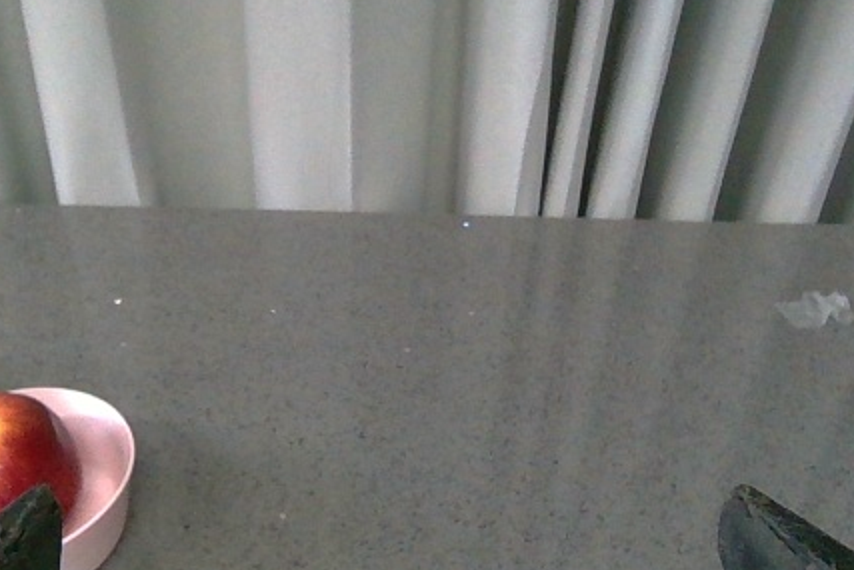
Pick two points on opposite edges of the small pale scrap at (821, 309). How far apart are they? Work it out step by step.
Physical size ≈ 5.5 cm
Endpoints: (777, 309), (851, 309)
Size in the image = 851 - 777 = 74 px
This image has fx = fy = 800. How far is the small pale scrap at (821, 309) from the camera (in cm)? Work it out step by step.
Distance = focal length × physical size / size in the image = 800 × 5.5 / 74 = 59.5 cm
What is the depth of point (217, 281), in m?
0.615
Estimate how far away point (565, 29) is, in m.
0.617
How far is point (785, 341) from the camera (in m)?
0.547
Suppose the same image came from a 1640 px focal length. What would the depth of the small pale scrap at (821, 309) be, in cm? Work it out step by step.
Distance = focal length × physical size / size in the image = 1640 × 5.5 / 74 = 121.9 cm
